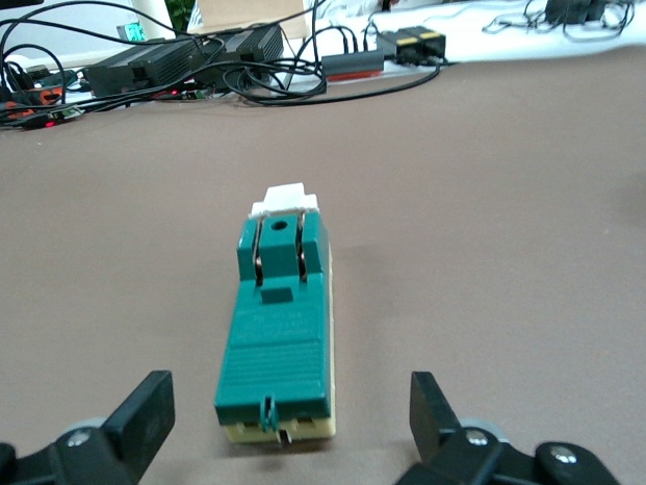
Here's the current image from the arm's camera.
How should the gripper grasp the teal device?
Gently, by its two long sides.
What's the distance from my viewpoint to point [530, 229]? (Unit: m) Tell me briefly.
Roughly 0.257 meters from the viewpoint.
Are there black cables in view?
Yes, black cables are tangled at the back.
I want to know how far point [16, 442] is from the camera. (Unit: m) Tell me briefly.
0.181 meters.
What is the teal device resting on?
A brownish-grey flat surface.
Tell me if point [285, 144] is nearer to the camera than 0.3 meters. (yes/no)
No
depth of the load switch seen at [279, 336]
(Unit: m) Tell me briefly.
Somewhere near 0.172 meters.
